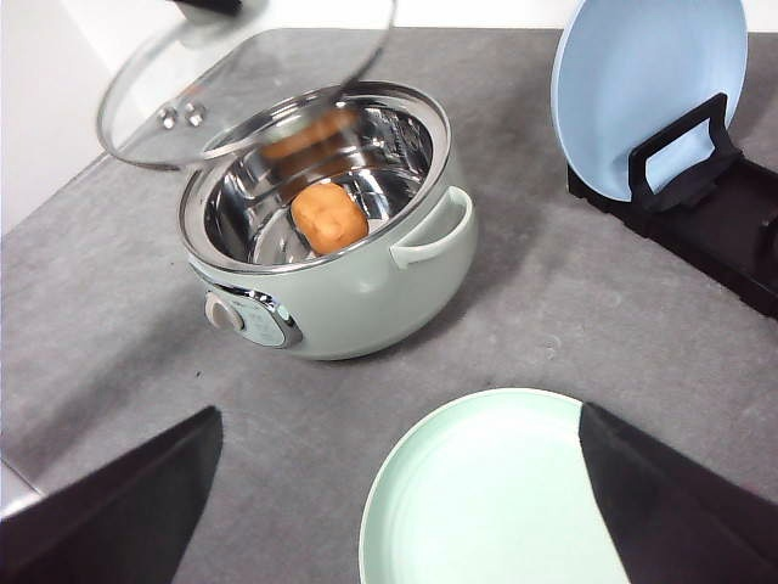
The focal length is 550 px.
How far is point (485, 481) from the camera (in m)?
0.384
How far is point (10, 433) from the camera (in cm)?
54.5
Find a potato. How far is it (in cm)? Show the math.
Location: (328, 217)
Edge pixels: (304, 234), (351, 200)
Size in pixels = sqrt((351 - 304)^2 + (234 - 200)^2) = 58 px
Actual size: about 5.3 cm
Depth = focal length * actual size / size in pixels = 550 * 5.3 / 58 = 50.3 cm
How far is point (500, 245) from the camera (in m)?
0.529
